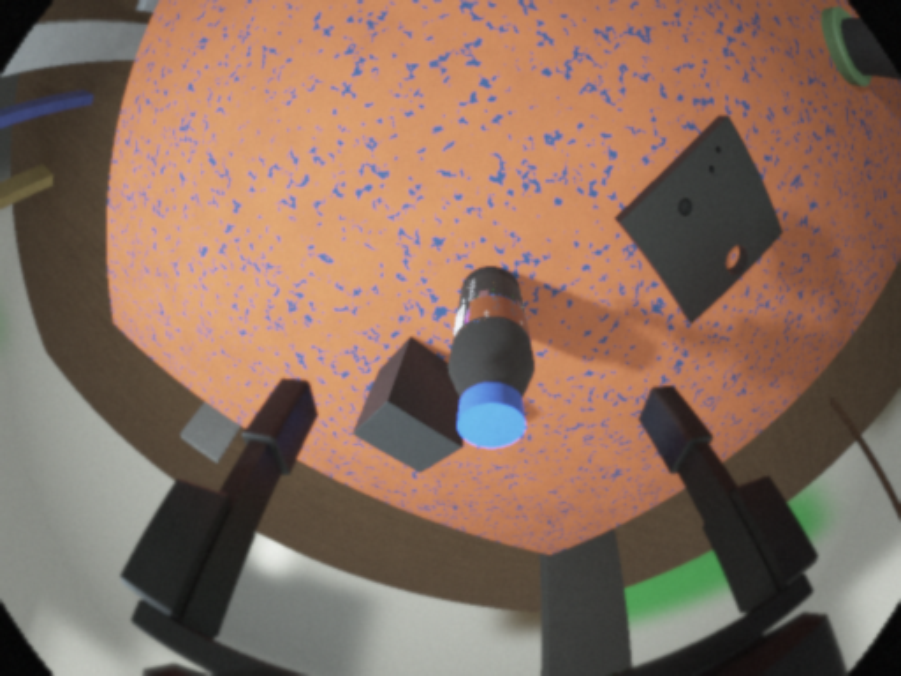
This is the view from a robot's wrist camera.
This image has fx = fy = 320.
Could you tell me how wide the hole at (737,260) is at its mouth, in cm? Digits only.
2.7
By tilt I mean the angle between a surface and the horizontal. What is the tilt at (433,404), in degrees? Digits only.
90
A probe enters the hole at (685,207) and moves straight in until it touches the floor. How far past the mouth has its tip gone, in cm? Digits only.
0.9
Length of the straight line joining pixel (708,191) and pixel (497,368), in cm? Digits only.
20.8
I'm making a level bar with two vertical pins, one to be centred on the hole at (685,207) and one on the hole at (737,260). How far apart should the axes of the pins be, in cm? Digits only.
7.6
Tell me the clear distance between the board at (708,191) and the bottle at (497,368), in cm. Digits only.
8.8
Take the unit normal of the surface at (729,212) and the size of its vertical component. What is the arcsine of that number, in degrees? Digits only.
90
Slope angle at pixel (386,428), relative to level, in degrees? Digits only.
0
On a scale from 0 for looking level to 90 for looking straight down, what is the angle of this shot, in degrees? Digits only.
56
